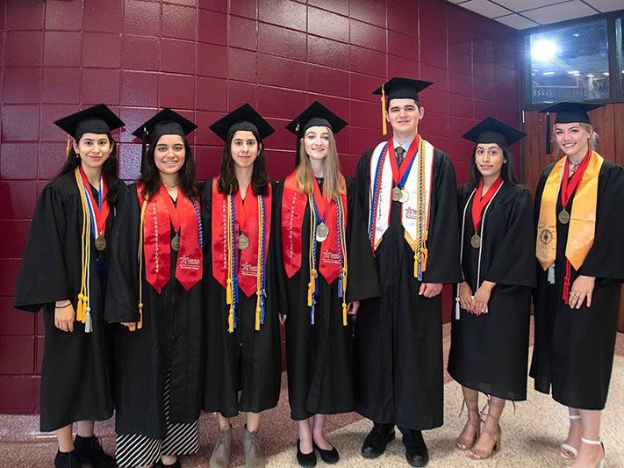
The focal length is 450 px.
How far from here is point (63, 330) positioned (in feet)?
7.02

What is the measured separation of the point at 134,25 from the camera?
2949 mm

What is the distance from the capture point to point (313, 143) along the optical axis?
237 centimetres

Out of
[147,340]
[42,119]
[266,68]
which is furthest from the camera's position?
[266,68]

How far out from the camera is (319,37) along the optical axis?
3.64 m

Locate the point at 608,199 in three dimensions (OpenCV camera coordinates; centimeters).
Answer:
(148, -17, 225)

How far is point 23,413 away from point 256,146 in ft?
7.47

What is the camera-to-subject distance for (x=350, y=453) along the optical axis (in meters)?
2.48

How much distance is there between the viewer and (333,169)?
2.40m

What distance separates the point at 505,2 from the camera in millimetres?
4455

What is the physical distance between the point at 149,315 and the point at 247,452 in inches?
34.7

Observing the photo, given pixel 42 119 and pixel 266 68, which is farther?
pixel 266 68

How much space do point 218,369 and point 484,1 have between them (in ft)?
14.1

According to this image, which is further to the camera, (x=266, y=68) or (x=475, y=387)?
(x=266, y=68)

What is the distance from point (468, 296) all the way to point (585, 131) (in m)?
1.07

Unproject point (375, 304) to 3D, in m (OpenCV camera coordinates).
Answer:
(0.34, 0.38, 2.42)

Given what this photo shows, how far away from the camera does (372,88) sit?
398 cm

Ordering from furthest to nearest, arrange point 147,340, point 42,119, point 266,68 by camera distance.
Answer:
point 266,68 → point 42,119 → point 147,340

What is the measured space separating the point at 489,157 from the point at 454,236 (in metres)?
0.48

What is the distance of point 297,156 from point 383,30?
7.22 ft

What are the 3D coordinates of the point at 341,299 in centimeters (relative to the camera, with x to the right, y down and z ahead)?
(16, 35, 238)

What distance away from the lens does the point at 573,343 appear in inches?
88.6

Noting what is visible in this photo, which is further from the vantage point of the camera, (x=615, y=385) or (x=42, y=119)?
(x=615, y=385)
